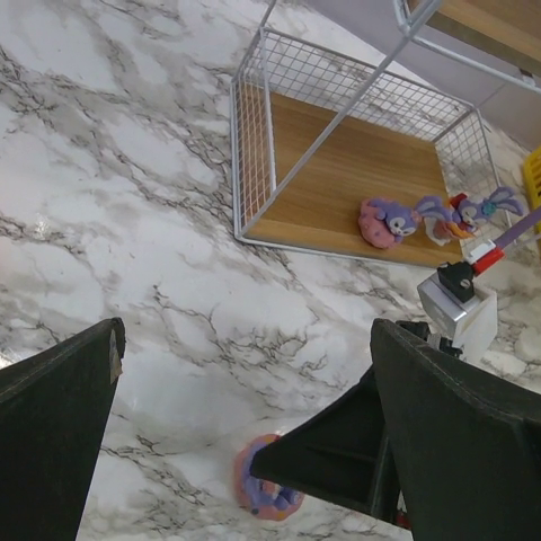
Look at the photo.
- distance from fingertips to the purple bunny figurine near (x=470, y=213): 40 cm
- distance from fingertips to the plastic toy near (x=388, y=220): 33 cm
